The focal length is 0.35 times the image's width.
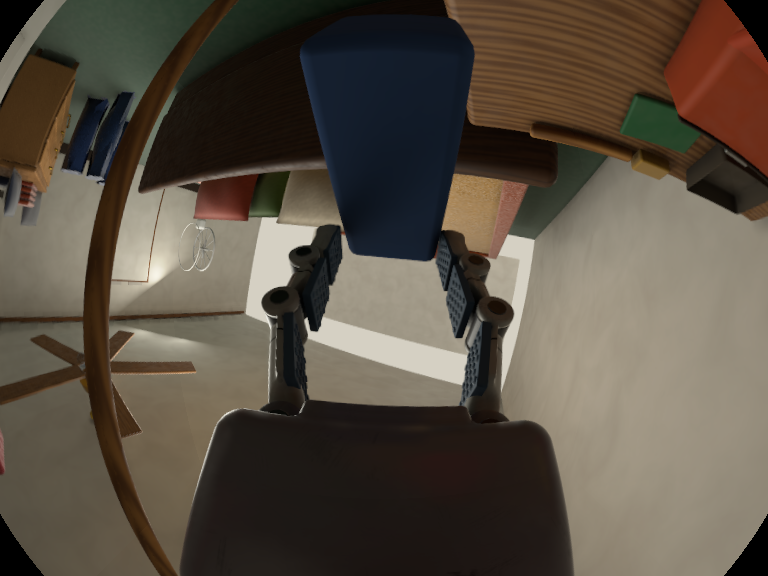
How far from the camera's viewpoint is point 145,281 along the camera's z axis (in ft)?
11.32

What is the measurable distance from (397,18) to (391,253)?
0.410 feet

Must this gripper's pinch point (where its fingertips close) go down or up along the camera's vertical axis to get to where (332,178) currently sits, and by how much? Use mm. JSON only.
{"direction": "up", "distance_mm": 33}

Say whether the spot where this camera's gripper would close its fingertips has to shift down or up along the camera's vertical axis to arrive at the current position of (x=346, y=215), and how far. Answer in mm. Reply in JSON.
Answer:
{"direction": "up", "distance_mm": 22}

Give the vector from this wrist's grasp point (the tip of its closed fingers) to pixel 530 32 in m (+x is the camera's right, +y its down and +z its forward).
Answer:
(0.179, -0.303, 0.049)

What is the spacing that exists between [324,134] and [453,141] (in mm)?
48

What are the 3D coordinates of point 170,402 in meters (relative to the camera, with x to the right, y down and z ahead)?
(-2.093, 1.123, 1.877)

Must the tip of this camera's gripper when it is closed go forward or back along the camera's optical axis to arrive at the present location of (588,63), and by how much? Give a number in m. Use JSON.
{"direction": "forward", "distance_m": 0.052}

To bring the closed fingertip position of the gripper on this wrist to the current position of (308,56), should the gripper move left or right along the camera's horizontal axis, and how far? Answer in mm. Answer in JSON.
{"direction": "left", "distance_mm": 26}

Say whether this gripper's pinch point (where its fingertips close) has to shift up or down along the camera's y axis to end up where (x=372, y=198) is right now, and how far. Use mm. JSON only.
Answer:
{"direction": "up", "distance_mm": 26}

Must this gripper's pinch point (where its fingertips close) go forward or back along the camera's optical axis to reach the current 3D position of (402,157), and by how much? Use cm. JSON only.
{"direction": "back", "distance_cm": 4.5}

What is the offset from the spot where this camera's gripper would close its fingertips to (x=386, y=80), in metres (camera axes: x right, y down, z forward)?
(-0.002, -0.049, -0.074)

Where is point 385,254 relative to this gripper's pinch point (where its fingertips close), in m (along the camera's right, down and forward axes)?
(-0.002, -0.005, 0.022)

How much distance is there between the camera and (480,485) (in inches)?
1.46

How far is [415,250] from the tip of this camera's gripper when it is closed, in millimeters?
22

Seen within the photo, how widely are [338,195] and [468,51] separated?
8.4cm

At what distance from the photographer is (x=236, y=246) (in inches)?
216.56

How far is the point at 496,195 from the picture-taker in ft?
4.02

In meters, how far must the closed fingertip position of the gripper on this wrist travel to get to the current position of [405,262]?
7.19

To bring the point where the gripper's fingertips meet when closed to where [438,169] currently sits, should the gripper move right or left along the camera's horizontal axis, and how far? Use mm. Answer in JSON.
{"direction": "right", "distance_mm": 18}
